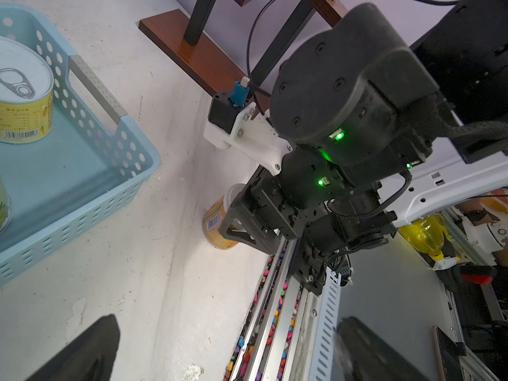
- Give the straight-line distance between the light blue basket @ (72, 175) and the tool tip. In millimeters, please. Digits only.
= 265
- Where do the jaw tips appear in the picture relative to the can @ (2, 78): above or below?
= below
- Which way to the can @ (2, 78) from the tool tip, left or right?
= left
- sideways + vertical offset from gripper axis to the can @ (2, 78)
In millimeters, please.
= left 213, up 87
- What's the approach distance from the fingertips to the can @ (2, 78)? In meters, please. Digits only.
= 0.176
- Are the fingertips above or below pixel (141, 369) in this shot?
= above
